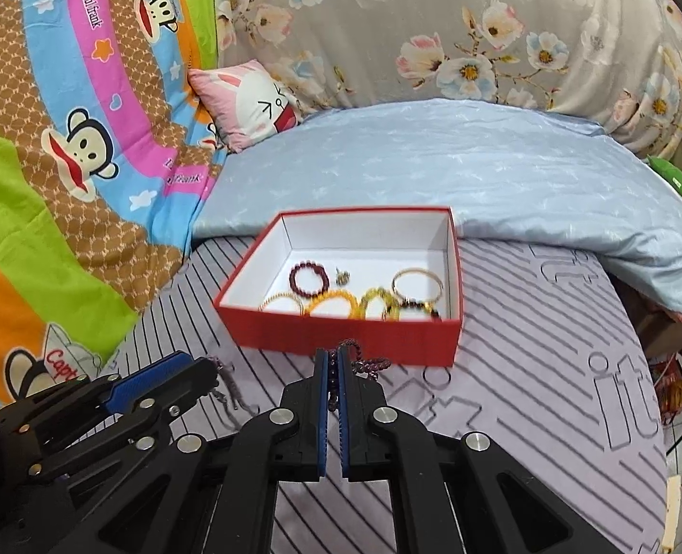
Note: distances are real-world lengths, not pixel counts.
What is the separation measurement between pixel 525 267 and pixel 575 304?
82 mm

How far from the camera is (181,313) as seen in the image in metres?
0.366

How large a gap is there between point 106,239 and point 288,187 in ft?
1.171

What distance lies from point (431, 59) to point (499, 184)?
706 mm

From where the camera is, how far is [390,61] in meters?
0.843

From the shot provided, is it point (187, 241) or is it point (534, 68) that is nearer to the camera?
point (187, 241)

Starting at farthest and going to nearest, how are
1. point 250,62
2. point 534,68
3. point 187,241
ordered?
point 250,62 → point 534,68 → point 187,241

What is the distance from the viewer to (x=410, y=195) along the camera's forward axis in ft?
1.439

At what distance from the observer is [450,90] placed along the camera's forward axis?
878 mm

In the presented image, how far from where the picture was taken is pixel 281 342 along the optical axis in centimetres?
28.0

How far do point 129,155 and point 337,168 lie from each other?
47.7cm

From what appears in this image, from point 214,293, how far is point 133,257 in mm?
218

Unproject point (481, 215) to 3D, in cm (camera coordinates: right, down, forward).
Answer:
(19.1, -8.5, 36.6)

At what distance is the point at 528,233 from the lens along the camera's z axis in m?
0.345

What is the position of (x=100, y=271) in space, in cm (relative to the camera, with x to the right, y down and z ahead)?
(-40.7, -1.4, 38.1)

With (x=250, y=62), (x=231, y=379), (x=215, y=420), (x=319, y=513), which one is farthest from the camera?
(x=250, y=62)

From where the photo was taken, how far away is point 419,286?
335 millimetres

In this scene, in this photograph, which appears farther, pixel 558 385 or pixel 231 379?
pixel 231 379

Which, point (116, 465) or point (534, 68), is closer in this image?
point (116, 465)

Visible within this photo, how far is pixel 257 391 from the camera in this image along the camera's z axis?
10.26 inches

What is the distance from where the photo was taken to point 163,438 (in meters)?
0.082

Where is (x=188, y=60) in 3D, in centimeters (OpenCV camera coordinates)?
(-47.5, -69.2, 65.8)

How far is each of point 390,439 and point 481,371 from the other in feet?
0.677
